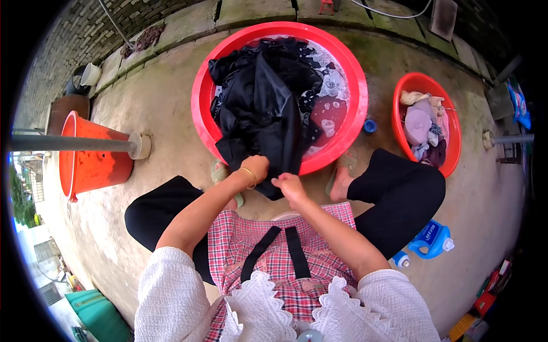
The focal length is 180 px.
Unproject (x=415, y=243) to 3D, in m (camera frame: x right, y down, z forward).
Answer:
(0.754, 0.410, 0.688)

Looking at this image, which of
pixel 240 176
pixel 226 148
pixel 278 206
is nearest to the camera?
pixel 240 176

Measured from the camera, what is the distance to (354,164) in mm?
728

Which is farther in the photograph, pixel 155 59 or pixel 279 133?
pixel 155 59

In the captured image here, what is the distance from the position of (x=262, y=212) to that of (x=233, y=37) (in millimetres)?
850

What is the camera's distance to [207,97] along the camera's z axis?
0.674 m

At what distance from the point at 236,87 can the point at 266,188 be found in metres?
0.423

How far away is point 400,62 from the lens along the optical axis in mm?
756

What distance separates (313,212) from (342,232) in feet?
0.276

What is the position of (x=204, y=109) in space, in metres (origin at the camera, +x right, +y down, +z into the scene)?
(-0.305, -0.252, 0.655)

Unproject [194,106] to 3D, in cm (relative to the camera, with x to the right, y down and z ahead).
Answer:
(-34.0, -25.5, 62.2)

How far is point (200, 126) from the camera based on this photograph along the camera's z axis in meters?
0.622

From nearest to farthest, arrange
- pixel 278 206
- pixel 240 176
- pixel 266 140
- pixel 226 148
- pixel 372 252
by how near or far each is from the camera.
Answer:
pixel 372 252
pixel 240 176
pixel 226 148
pixel 266 140
pixel 278 206

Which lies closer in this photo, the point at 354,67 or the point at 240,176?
the point at 240,176

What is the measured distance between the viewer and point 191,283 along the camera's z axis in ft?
0.624

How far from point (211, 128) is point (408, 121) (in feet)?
2.889

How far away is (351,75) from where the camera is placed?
2.014 ft

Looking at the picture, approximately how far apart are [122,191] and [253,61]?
1.172 m

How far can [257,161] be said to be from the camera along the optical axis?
0.455m

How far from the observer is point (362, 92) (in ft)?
1.903

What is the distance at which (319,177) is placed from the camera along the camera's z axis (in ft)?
2.606

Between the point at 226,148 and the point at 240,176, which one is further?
the point at 226,148

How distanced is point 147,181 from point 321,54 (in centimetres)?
115.3
